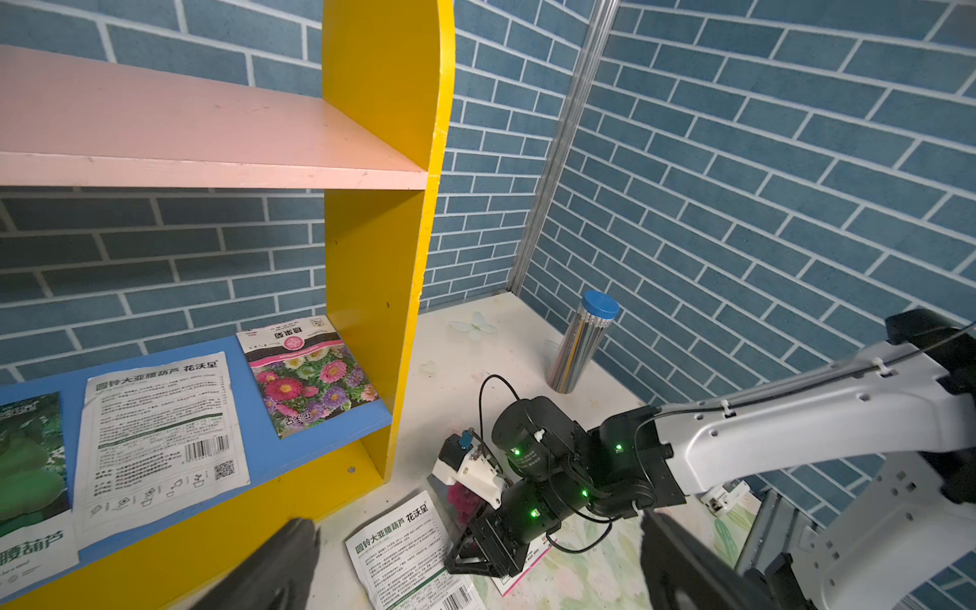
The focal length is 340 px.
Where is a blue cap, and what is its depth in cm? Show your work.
Position in the image: (601, 306)
Endpoints: (582, 296), (617, 313)
Size in pixels = sqrt((617 - 582)^2 + (313 - 296)^2) = 39 px
Real size: about 6.9 cm
Depth = focal length * real size / size in pixels = 340 * 6.9 / 39 = 60.2 cm
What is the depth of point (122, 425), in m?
0.32
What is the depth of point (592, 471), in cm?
32.9
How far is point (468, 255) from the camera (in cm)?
86.8
